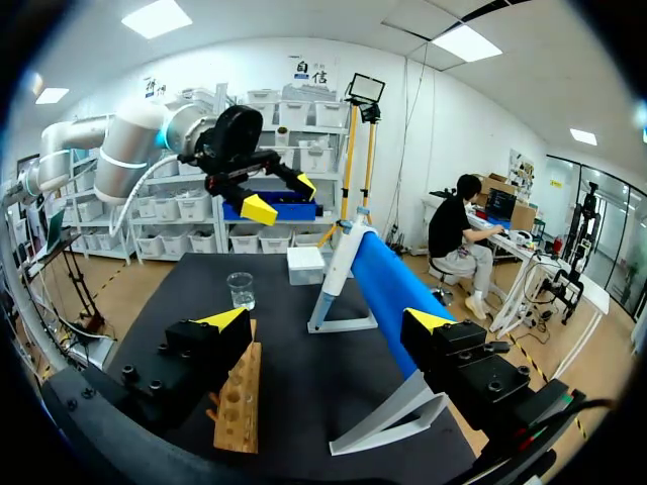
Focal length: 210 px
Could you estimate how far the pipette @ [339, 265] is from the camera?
31.7 cm
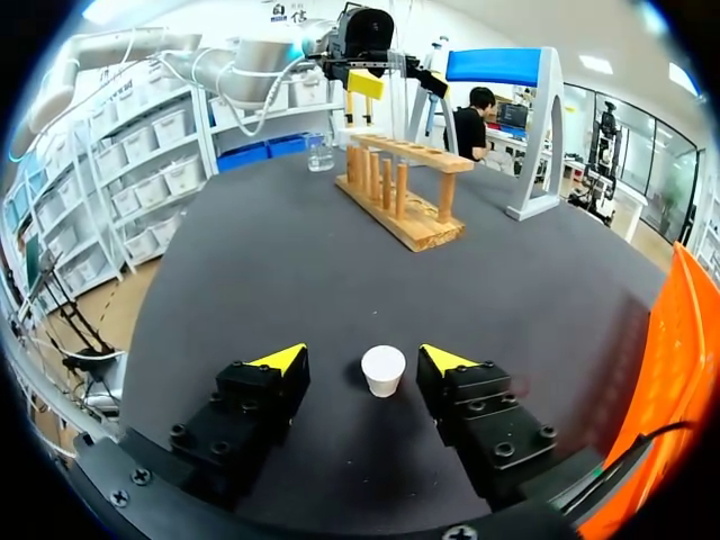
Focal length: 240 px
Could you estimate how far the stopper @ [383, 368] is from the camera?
10.6 cm
